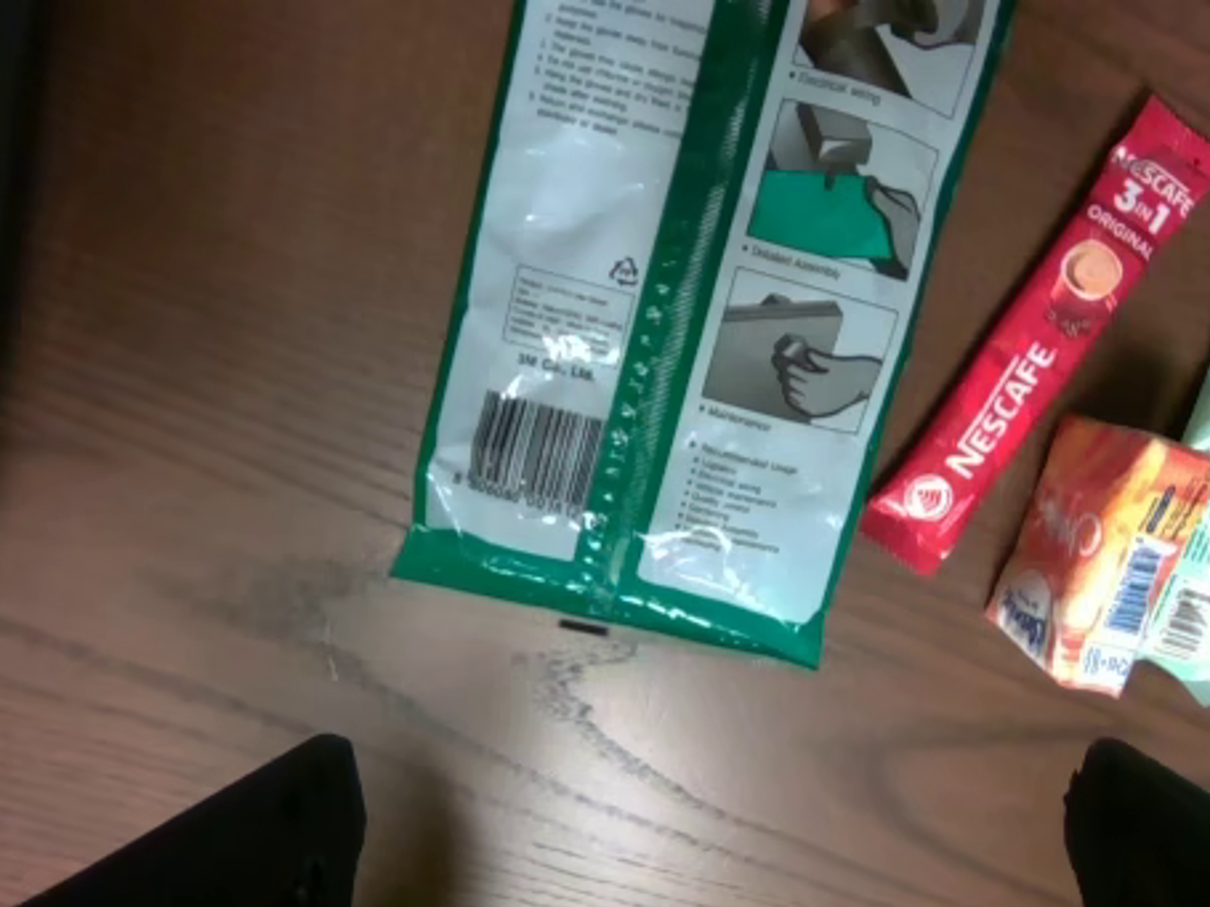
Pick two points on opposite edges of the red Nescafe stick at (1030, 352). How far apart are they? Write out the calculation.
Actual span ≈ 15.4 cm
Edges: (889, 548), (1191, 129)
Span in pixels = sqrt((1191 - 889)^2 + (548 - 129)^2) = 516 px
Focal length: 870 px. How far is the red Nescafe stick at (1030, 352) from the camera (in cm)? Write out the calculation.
Depth = focal length * actual span / span in pixels = 870 * 15.4 / 516 = 26.0 cm
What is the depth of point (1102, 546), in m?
0.24
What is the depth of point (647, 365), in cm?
25.3
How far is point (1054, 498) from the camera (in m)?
0.27
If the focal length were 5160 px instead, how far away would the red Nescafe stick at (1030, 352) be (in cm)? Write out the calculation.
Depth = focal length * actual span / span in pixels = 5160 * 15.4 / 516 = 154.0 cm
